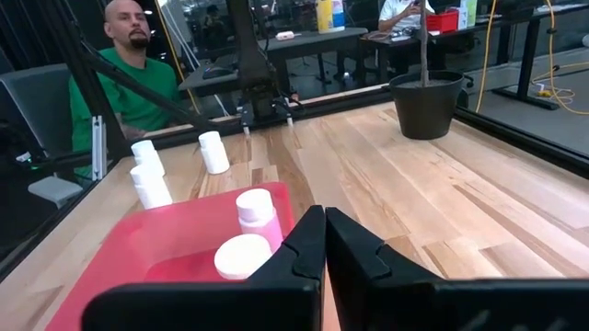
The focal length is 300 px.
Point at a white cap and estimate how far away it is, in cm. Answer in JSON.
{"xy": [244, 253], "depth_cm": 24.2}
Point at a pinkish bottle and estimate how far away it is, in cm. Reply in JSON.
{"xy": [256, 211], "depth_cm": 30.1}
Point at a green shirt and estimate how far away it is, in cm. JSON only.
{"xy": [144, 116], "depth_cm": 138.4}
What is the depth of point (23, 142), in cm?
71.1
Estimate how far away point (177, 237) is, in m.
0.345
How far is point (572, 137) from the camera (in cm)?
220.8
